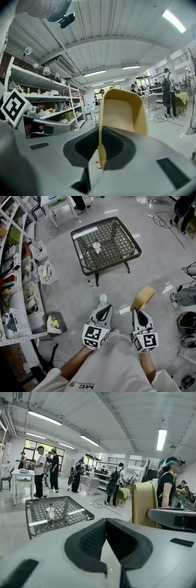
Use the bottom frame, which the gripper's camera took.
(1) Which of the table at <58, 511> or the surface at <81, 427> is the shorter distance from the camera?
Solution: table at <58, 511>
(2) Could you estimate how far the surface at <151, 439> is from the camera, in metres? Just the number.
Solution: 2.07
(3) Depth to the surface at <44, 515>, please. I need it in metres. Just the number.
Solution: 0.64
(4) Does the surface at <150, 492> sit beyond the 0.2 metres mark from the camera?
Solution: no
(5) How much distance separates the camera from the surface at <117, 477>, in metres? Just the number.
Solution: 2.25
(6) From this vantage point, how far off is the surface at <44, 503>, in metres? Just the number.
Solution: 0.81
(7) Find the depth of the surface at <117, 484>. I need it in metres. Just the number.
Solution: 2.36
